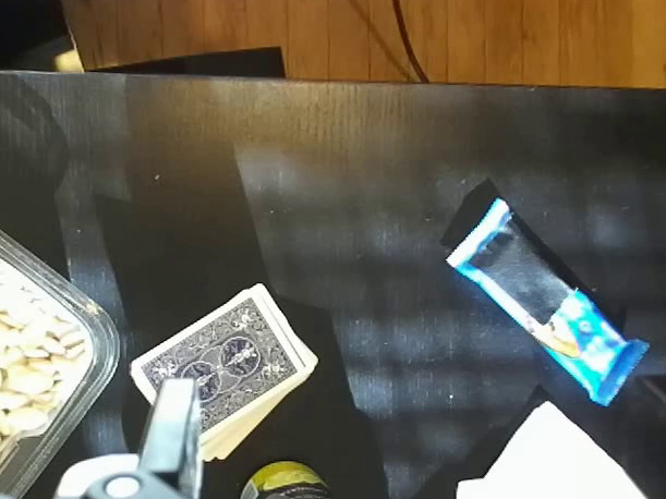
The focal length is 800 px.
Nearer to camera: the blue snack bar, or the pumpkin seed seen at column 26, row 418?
the pumpkin seed
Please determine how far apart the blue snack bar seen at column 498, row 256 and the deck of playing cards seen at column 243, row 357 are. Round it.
18 centimetres
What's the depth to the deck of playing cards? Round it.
48 centimetres
